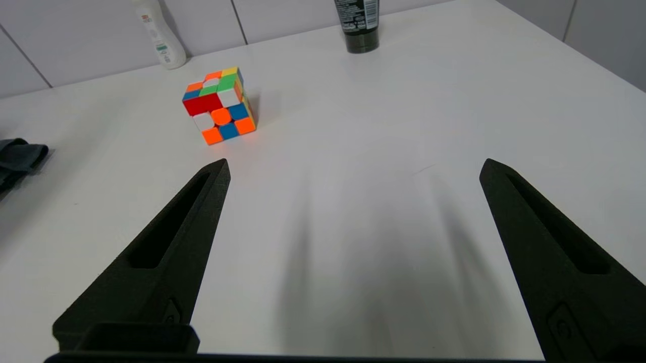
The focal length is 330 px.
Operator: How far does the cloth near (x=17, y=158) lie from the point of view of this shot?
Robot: About 38.5 cm
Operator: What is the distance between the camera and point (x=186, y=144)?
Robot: About 38.2 cm
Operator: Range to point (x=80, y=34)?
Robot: About 56.5 cm
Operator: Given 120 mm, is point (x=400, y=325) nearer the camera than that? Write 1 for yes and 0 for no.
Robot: 0
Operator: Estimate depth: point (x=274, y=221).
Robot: About 26.9 cm
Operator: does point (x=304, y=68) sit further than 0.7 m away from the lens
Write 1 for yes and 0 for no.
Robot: 0
